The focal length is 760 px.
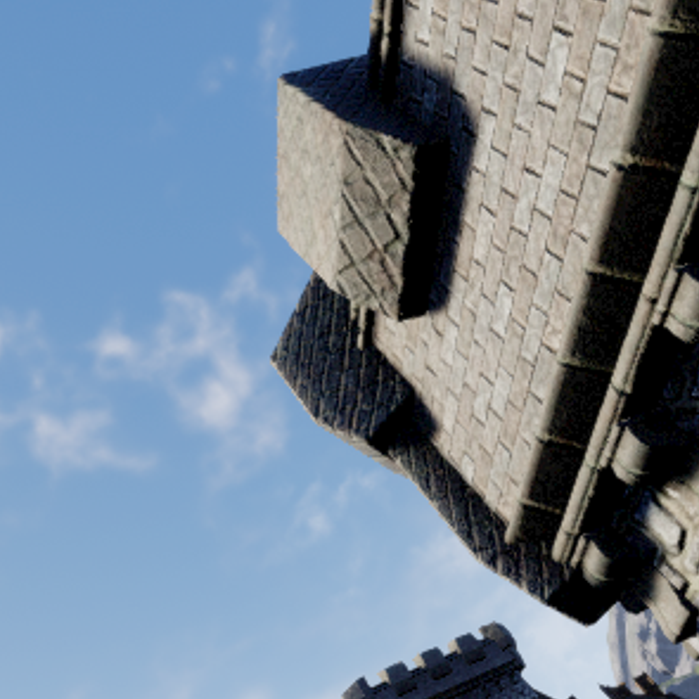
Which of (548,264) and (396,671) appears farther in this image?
(396,671)

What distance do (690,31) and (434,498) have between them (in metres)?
3.72

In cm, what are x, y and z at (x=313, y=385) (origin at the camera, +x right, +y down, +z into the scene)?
(-32, 38, 727)

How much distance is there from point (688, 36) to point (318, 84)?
325 centimetres

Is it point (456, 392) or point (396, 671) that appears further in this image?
point (396, 671)

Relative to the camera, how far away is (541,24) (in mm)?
4456

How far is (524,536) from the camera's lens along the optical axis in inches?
214

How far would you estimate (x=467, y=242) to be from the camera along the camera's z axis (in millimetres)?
5438

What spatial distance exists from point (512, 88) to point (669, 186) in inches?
48.3

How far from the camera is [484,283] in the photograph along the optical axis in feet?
17.5

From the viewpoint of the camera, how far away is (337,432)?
6.84 metres

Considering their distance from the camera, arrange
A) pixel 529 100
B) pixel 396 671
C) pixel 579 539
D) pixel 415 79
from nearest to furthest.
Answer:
pixel 529 100, pixel 579 539, pixel 415 79, pixel 396 671

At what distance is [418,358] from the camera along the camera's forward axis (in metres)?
6.36

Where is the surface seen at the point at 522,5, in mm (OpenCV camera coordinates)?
(981, -1878, 4569)

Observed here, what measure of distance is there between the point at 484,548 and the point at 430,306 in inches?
75.8

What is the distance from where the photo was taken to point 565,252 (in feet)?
15.0

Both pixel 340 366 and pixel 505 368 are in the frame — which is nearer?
pixel 505 368

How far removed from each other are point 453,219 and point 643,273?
1.64 metres

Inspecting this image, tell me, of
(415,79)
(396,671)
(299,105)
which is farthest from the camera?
(396,671)

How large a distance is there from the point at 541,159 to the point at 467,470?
2473 millimetres

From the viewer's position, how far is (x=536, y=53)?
4.53m

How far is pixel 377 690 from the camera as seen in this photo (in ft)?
140

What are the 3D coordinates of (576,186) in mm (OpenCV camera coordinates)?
(1282, -877, 4406)
